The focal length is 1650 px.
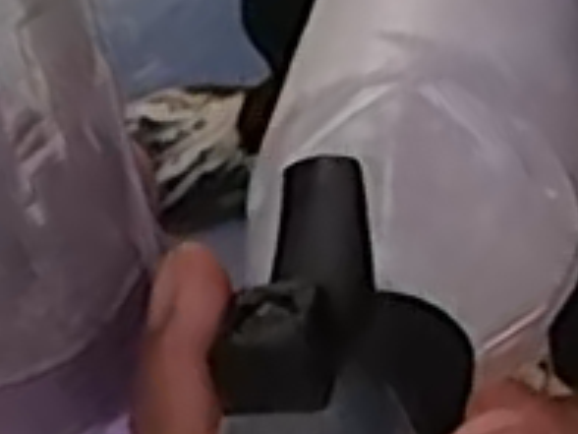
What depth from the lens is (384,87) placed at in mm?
327

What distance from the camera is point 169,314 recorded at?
0.244 m

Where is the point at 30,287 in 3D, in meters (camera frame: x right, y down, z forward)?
(-0.039, 0.011, 0.250)

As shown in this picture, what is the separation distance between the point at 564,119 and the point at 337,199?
3.55 inches

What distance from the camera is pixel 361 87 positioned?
1.080 ft

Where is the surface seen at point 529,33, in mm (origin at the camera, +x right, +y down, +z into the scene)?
(51, -39, 348)

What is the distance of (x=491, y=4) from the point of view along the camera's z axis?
34.9 centimetres

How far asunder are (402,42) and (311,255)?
3.35 inches

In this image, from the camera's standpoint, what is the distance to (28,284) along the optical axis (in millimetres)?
251

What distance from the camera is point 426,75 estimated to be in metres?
0.327

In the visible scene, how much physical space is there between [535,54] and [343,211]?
0.094 m

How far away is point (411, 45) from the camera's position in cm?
33.7

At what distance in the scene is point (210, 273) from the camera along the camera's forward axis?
0.804 feet

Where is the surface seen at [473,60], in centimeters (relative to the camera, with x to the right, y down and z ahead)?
(3.7, -3.1, 33.0)

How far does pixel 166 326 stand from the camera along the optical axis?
0.244 m
